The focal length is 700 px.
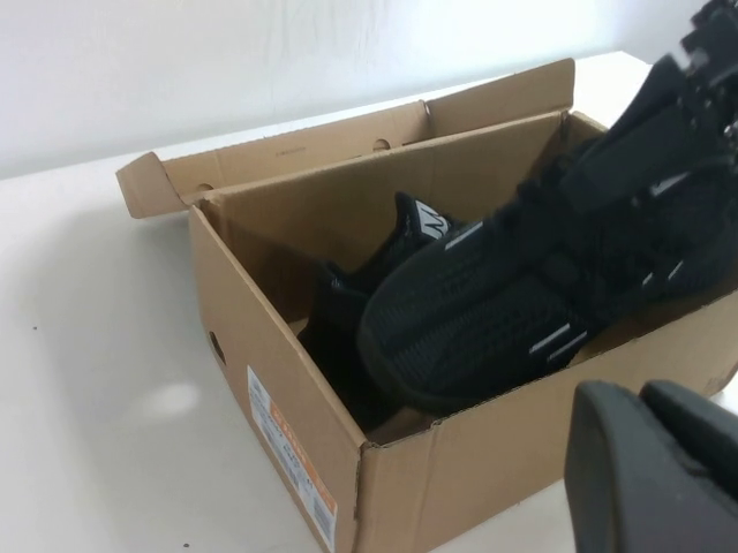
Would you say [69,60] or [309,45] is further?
[309,45]

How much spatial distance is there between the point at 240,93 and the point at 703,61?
1.848ft

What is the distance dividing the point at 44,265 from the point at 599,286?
1.422 ft

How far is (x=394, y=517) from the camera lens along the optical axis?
34.1 centimetres

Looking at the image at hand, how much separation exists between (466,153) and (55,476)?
353mm

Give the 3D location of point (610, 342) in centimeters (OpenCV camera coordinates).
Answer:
(18.2, 3.8, 52.2)

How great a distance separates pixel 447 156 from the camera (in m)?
0.518

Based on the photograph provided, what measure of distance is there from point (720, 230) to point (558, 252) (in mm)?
79

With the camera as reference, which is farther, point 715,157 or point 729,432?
point 715,157

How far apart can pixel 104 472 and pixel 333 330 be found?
0.162 metres

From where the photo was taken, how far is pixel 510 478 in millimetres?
388

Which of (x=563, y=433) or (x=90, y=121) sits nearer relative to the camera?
(x=563, y=433)

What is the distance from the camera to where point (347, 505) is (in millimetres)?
324

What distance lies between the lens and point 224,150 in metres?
0.636

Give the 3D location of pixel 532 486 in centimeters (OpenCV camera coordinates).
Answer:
(9.9, 11.6, 41.7)

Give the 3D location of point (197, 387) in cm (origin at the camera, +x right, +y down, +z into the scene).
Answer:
(-11.4, 6.5, 47.7)

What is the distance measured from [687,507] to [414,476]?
0.845ft

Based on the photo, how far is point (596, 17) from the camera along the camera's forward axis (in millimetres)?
937

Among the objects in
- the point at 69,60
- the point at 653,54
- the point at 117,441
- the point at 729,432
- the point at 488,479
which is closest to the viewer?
the point at 729,432

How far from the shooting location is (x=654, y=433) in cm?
9.1

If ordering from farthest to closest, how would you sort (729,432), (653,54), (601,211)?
(653,54) → (601,211) → (729,432)

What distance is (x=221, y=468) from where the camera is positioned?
1.408ft

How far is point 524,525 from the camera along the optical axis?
0.410 m
